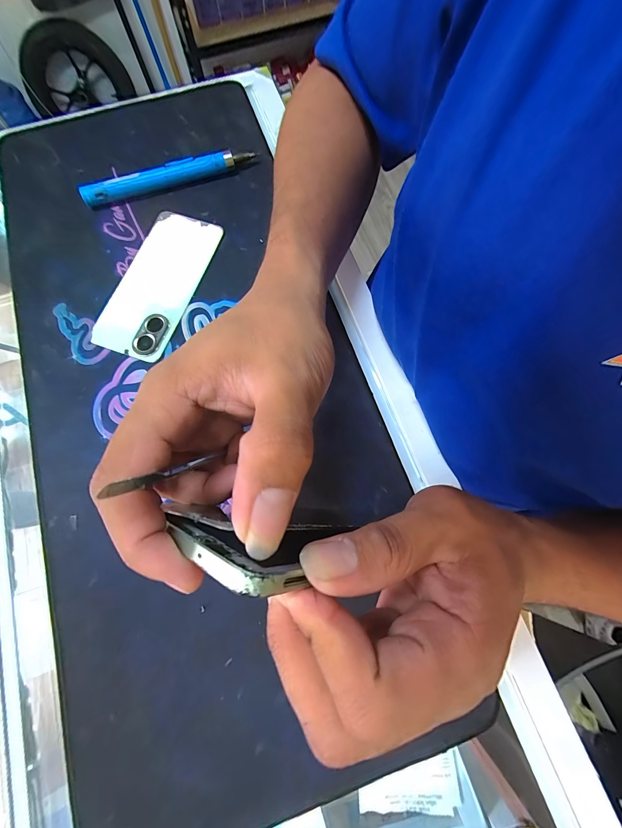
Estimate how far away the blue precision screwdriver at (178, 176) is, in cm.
33.9
